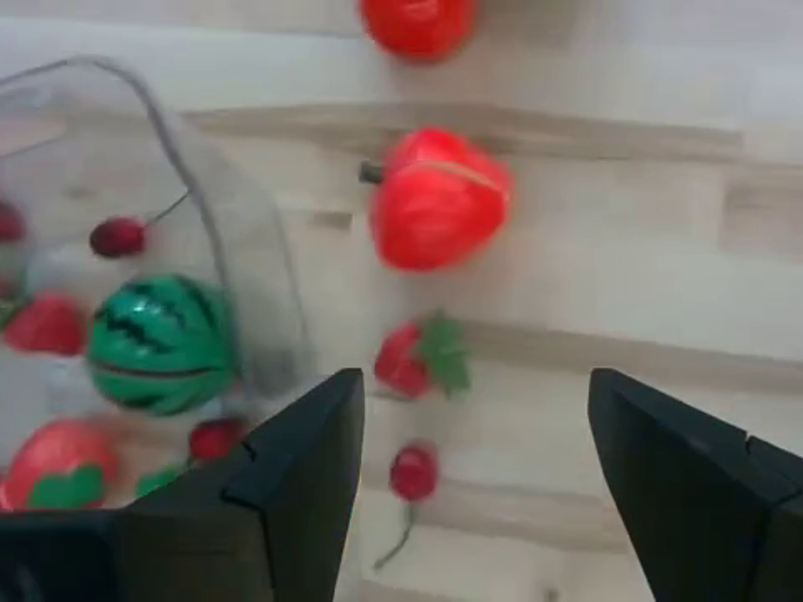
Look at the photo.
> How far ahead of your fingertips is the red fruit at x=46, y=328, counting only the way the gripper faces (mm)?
143 mm
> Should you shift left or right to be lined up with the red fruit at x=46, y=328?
left
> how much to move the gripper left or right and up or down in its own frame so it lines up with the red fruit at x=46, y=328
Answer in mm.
201 mm to the left / 49 mm down
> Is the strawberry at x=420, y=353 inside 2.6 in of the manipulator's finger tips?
no
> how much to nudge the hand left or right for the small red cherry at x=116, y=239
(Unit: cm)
17 cm to the left
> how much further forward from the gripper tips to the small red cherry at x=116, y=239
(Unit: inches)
6 in
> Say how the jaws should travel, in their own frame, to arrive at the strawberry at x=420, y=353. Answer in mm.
19 mm to the left / 50 mm down / 119 mm forward
